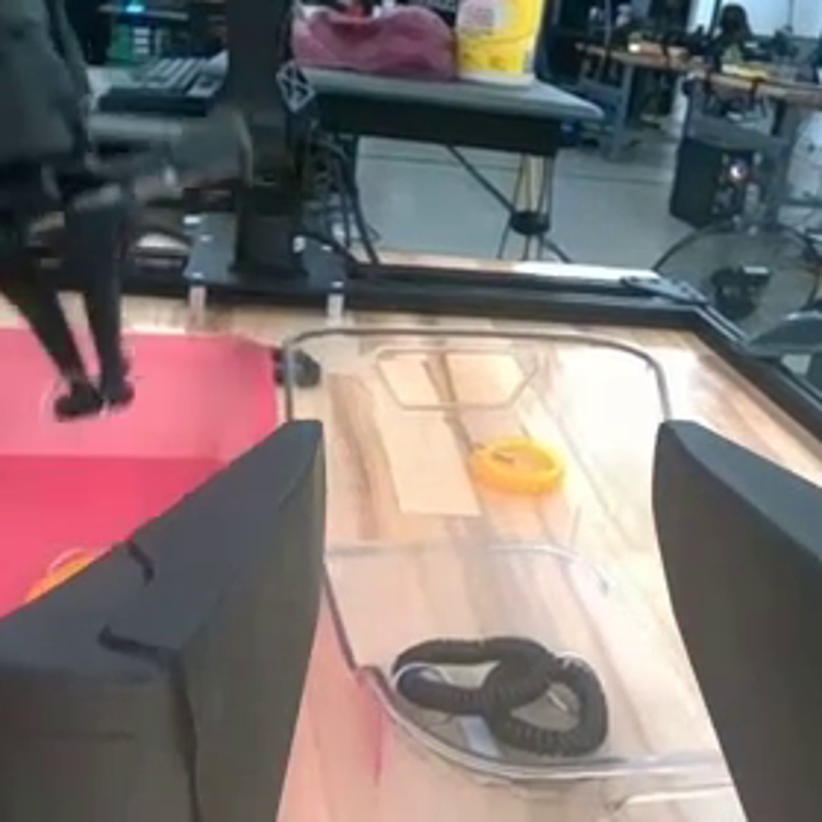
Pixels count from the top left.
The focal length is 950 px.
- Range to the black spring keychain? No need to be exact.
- 0.37 m, roughly.
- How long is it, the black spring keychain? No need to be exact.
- Somewhere around 0.08 m.
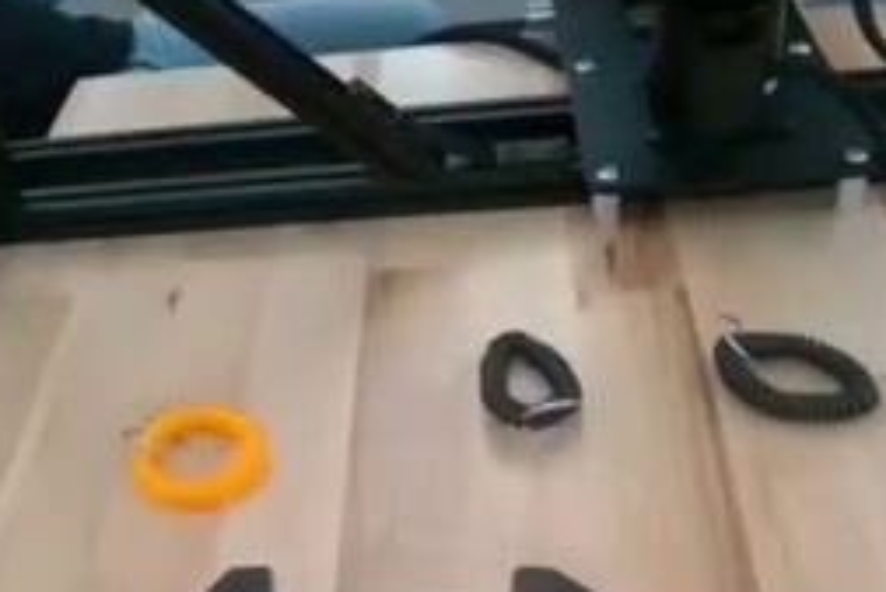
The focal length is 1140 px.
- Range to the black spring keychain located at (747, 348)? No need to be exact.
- 0.44 m, roughly.
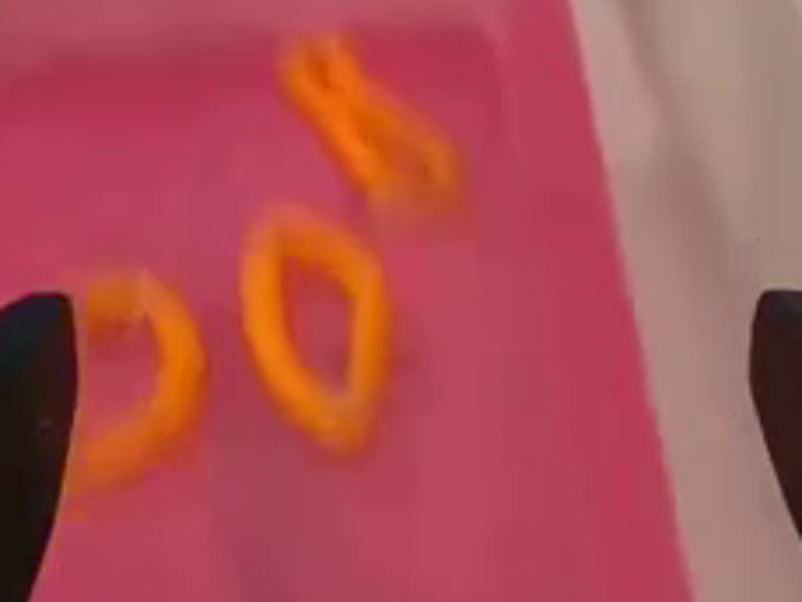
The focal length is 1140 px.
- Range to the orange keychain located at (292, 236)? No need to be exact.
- 0.30 m, roughly.
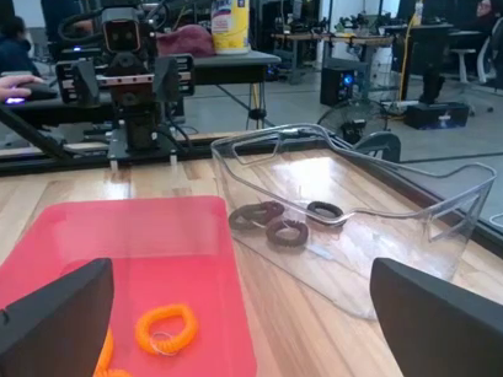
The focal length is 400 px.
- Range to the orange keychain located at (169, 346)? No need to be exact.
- 0.32 m, roughly.
